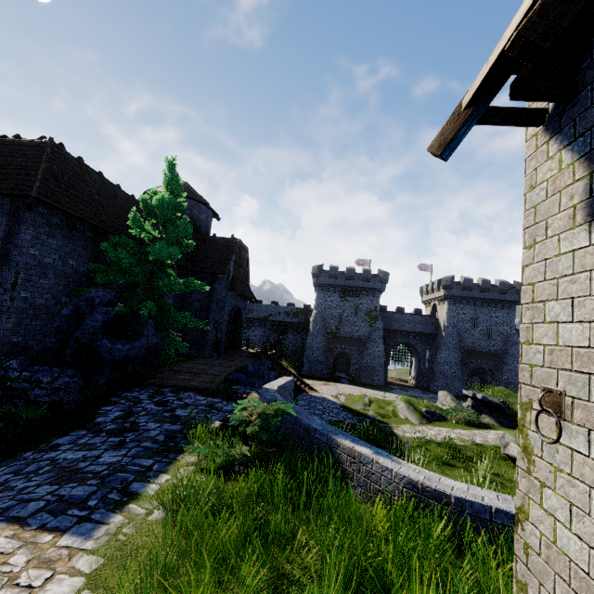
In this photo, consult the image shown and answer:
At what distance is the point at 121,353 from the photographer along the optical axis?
938 centimetres

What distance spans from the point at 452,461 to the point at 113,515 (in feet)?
40.7

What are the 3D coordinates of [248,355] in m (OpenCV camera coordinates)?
(-3.89, 4.63, 23.72)

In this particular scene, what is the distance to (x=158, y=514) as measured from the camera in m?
3.96

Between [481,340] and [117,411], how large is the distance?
159 ft

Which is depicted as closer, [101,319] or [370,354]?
[101,319]

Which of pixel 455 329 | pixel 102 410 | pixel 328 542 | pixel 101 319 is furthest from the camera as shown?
pixel 455 329

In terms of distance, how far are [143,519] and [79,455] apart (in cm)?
270

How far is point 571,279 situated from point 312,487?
14.4ft

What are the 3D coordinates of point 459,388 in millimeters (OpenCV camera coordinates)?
(23343, 13101, 42562)

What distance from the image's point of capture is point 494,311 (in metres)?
44.3

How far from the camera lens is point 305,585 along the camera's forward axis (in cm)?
305

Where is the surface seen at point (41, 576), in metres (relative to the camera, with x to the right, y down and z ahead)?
(-2.44, 2.67, 2.84)

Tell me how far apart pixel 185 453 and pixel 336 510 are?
306 cm

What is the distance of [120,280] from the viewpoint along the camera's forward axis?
10.8 meters

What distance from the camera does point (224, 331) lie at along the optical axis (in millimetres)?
21750

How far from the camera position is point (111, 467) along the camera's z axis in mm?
4961

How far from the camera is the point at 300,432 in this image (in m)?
6.49

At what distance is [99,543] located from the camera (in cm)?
332

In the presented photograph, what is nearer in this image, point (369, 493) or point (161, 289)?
point (369, 493)

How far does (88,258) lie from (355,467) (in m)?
13.2

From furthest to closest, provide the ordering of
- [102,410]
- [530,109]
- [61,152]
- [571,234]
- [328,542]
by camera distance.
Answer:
[61,152] > [102,410] > [328,542] > [530,109] > [571,234]
